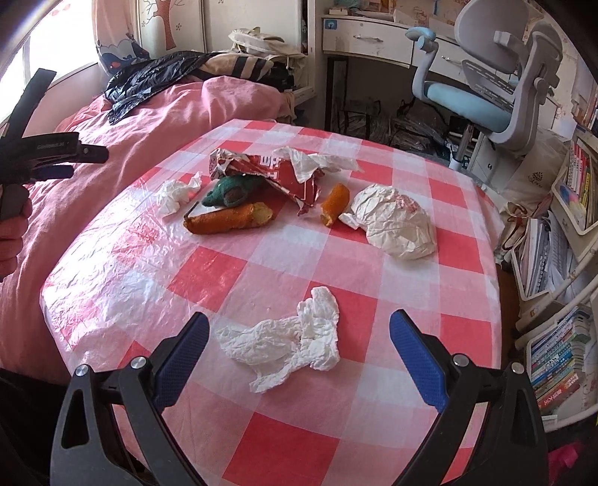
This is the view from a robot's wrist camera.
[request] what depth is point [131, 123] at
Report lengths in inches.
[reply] 14.8 in
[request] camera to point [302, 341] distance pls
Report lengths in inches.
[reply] 5.8 in
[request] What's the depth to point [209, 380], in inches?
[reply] 5.1 in
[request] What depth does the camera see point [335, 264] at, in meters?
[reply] 0.194 m
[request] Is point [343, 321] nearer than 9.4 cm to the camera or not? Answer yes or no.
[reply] no
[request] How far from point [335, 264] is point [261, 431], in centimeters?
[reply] 14.2 cm
